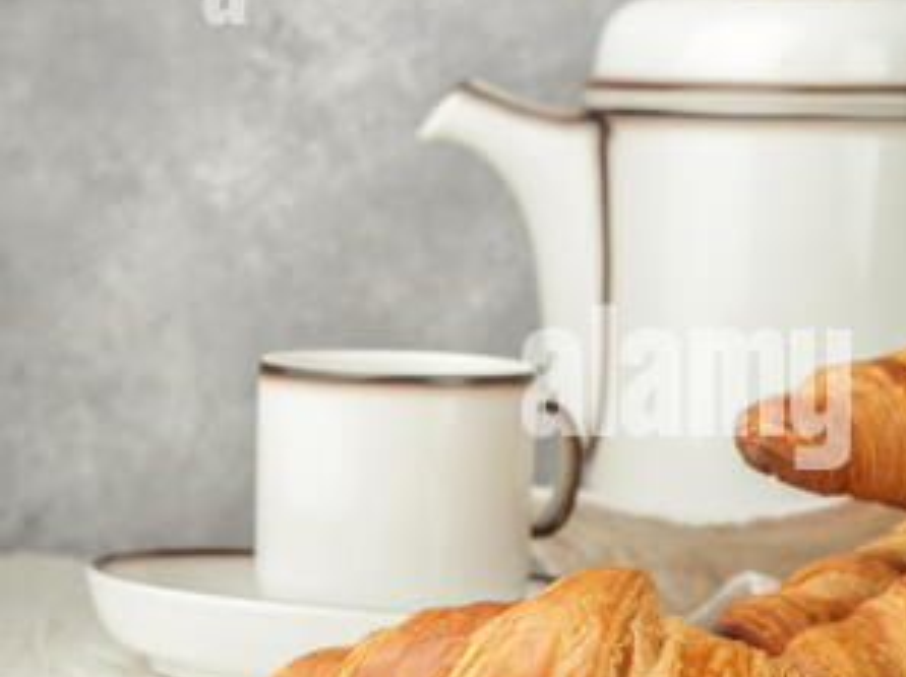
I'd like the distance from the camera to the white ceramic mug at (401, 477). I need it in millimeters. 836
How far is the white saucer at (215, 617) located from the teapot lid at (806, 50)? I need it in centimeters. 23.6
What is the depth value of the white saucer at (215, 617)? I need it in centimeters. 82.8
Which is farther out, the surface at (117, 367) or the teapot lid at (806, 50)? surface at (117, 367)
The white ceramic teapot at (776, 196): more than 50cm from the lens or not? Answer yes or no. Yes.
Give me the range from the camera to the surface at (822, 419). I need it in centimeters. 80.3
